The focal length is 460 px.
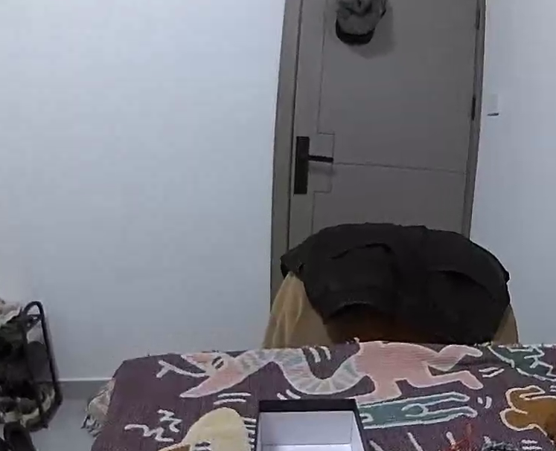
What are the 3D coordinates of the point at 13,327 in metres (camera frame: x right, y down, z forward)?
(-1.108, 0.344, 1.640)

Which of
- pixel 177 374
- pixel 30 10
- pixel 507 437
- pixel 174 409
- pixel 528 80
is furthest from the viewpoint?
pixel 30 10

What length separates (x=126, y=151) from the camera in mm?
1791

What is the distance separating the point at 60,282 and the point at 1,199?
46.4 centimetres

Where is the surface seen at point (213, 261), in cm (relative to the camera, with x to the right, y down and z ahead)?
(-26.6, 14.5, 189.6)

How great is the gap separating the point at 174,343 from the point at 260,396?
4.752ft

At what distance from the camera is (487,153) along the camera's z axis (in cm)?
183.7

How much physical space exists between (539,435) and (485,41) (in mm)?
1895

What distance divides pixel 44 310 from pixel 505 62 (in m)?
2.224

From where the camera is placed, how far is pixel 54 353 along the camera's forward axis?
1863 millimetres

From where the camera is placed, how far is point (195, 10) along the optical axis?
1.732 m

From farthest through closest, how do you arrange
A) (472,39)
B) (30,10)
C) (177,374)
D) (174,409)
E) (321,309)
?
(472,39) > (30,10) > (321,309) > (177,374) > (174,409)

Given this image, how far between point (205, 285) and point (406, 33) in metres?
1.379

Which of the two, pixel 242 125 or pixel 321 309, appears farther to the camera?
pixel 242 125

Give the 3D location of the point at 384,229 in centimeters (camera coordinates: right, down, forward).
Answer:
(23.2, 0.7, 99.2)

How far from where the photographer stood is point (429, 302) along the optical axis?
0.889 meters

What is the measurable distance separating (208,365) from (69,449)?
1328 mm

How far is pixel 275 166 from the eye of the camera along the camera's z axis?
6.093ft

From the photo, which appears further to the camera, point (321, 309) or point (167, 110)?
point (167, 110)

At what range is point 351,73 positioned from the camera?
1830mm

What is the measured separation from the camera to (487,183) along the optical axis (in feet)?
5.995

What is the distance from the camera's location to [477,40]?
6.080 ft

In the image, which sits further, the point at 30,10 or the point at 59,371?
the point at 59,371
